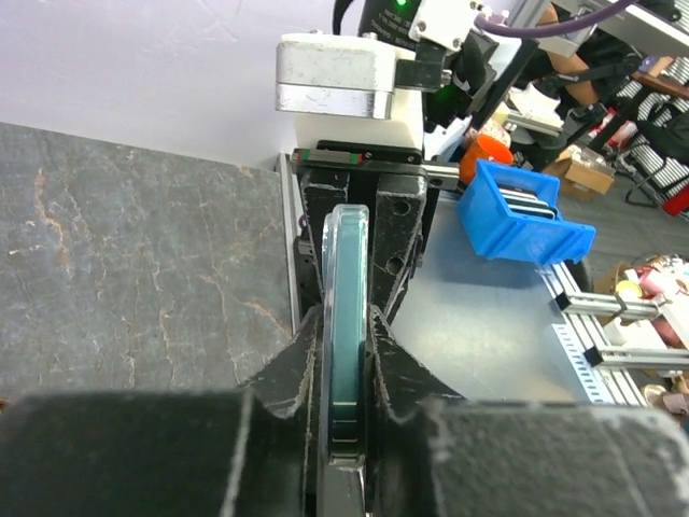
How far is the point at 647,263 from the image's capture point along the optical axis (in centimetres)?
241.5

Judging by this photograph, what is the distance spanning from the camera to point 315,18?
1.987 ft

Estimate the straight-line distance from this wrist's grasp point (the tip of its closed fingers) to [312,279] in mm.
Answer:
428

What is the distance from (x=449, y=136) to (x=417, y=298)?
0.854 ft

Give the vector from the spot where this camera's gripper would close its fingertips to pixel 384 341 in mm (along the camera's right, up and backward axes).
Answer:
(10, -2, 43)

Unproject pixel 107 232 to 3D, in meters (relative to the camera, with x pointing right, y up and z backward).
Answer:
(-0.316, 0.036, -0.542)

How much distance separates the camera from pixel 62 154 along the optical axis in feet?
1.958

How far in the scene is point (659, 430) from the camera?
0.032 meters

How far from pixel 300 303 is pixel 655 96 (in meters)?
3.995

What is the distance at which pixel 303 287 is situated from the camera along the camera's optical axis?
22.71 inches

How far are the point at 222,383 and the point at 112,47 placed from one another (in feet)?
1.622

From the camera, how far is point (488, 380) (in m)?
0.606

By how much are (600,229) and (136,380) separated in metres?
3.097

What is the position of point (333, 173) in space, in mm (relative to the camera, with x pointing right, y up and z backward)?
(-8, 39, -193)

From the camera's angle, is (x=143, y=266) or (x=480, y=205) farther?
(x=480, y=205)

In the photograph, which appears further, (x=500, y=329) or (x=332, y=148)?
(x=500, y=329)

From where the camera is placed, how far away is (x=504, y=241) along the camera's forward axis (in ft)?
2.461

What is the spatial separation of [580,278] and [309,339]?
0.934 metres

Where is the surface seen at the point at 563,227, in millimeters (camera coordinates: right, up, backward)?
(381, 57, -752)

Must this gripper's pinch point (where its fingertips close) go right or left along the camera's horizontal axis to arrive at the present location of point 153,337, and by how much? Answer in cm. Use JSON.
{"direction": "left", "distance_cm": 22.2}

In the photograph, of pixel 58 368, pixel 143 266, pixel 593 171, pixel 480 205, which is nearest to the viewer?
pixel 58 368

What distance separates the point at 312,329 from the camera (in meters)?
0.117

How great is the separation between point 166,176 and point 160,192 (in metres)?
0.038

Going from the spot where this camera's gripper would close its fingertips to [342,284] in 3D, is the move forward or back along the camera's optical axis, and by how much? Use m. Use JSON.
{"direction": "back", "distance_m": 0.036}

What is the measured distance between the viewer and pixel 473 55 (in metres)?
0.285

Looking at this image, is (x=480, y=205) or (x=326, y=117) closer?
(x=326, y=117)

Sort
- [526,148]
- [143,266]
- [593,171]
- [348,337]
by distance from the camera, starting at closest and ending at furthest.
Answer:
[348,337] → [143,266] → [526,148] → [593,171]
